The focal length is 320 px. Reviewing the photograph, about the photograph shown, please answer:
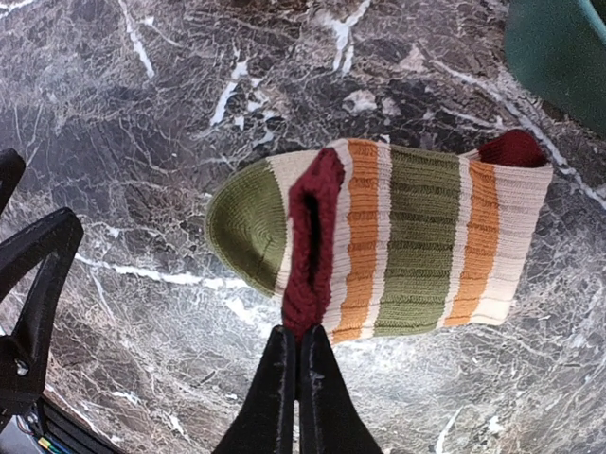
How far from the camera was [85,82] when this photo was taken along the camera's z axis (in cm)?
17.9

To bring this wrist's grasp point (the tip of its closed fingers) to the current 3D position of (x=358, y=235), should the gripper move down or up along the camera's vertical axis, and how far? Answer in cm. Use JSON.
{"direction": "up", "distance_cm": 2.7}

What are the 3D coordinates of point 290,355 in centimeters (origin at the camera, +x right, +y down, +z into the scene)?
(-0.1, 2.8, 6.7)

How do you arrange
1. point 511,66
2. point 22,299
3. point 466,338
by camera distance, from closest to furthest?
point 511,66 → point 466,338 → point 22,299

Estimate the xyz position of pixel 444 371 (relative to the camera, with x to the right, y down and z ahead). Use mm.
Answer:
(89, 84, 164)

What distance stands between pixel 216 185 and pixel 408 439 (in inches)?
7.94

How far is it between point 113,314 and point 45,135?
146 mm

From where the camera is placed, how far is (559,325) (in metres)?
0.146

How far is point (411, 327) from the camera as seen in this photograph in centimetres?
14.0

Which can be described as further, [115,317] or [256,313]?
[115,317]

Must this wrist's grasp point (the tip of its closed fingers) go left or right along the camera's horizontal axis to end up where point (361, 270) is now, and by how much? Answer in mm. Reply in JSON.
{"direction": "right", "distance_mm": 26}

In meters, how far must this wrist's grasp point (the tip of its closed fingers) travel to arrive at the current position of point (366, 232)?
0.059

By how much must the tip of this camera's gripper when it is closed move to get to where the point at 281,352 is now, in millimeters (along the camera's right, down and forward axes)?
(-4, -4, -16)

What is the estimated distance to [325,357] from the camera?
0.063 meters

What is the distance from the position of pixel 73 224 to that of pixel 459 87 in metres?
0.187

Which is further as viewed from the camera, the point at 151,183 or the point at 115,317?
the point at 115,317

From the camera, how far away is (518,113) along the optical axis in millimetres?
136

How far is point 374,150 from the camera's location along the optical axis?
0.123 m

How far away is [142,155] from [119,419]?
0.735ft

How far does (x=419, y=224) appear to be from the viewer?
4.92 inches

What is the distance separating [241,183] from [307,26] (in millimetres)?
91

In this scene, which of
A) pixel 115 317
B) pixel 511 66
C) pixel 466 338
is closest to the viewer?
pixel 511 66

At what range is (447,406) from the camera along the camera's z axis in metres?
0.167

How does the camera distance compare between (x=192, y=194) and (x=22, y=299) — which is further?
(x=22, y=299)

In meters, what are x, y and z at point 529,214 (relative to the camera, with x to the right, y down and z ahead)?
(0.113, -0.007, 0.128)

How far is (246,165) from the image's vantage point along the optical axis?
0.167m

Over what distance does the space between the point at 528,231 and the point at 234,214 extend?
14.7 centimetres
